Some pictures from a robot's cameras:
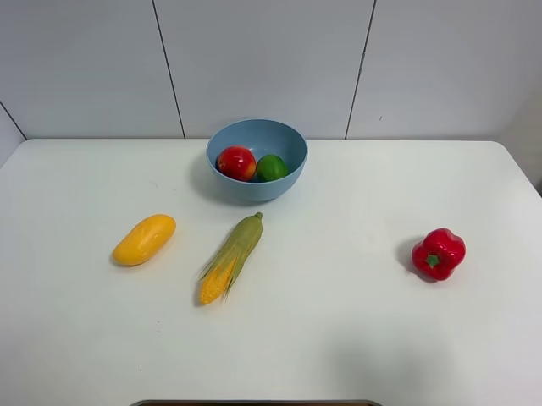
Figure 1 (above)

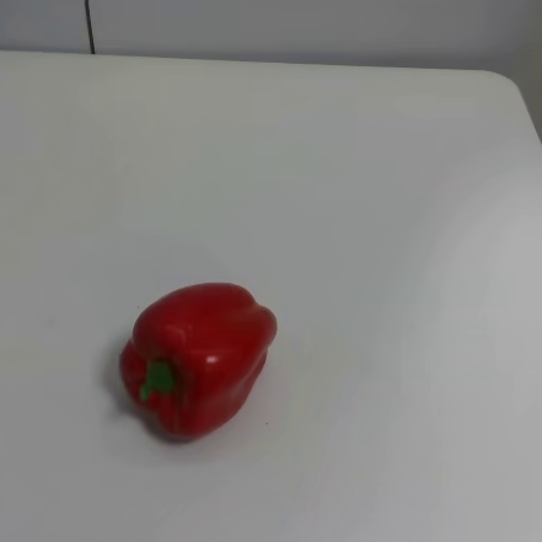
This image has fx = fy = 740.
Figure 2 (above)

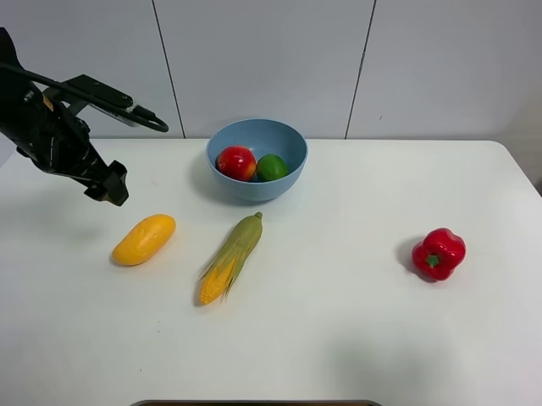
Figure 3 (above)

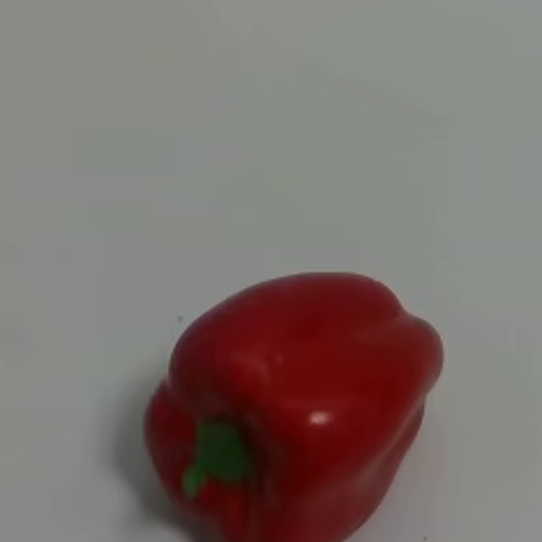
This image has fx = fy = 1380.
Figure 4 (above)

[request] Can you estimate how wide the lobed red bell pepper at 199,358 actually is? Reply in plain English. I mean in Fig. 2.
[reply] Looks like 0.088 m.
